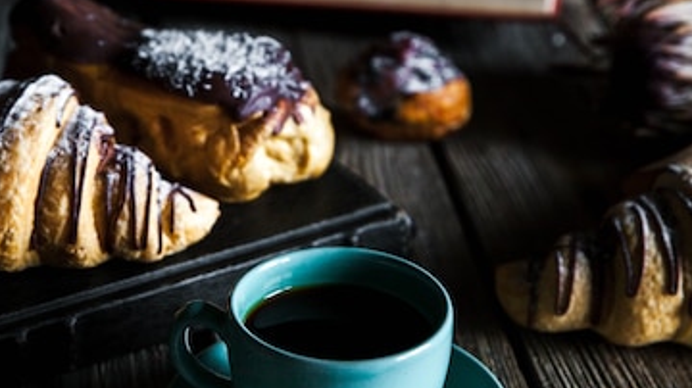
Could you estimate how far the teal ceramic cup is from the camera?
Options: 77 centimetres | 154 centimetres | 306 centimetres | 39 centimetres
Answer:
77 centimetres
